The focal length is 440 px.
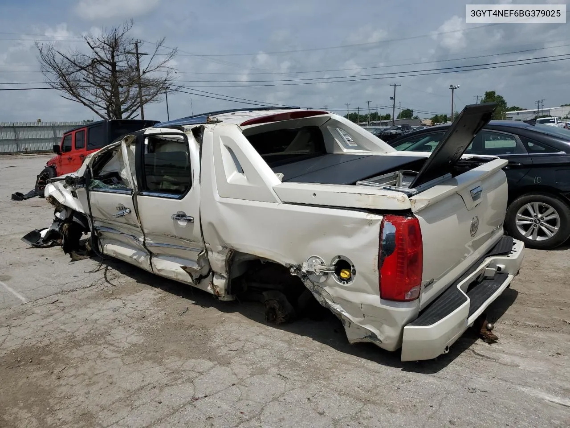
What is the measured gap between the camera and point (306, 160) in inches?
175

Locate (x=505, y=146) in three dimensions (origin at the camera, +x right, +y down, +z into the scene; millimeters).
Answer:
(3019, -931, 6012)

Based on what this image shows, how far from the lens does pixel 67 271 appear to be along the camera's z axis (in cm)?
568

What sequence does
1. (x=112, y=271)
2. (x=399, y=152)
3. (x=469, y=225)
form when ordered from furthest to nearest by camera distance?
(x=112, y=271) → (x=399, y=152) → (x=469, y=225)

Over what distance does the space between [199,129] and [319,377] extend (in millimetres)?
2282

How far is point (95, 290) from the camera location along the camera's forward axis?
16.4 ft

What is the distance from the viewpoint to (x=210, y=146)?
372 cm

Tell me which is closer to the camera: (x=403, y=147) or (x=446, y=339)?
(x=446, y=339)

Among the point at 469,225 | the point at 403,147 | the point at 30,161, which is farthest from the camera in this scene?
the point at 30,161

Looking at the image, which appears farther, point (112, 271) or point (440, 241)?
point (112, 271)

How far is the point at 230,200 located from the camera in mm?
3520

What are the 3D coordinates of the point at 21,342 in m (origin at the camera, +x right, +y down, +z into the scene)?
(-2.31, 1.12, 3.85)

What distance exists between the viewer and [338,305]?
3006mm

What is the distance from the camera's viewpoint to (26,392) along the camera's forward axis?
3105 millimetres

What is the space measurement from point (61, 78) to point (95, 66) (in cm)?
273

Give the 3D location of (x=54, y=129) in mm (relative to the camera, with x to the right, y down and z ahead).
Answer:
(-20605, -7560, 39281)

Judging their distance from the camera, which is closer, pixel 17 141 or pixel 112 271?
pixel 112 271

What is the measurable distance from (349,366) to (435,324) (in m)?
0.74

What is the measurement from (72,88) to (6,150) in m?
14.6

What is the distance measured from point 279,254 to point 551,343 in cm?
220

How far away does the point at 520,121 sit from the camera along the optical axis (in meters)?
6.66

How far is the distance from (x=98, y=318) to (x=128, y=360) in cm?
101

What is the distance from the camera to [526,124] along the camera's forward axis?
6.21 meters
